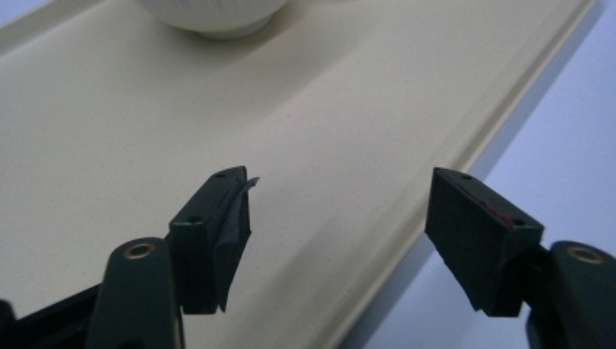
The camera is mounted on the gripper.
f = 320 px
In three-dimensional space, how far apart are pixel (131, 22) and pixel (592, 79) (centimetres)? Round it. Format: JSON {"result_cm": 37}
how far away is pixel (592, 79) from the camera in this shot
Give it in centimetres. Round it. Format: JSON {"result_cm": 24}
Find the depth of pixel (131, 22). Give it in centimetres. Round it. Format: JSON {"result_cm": 27}
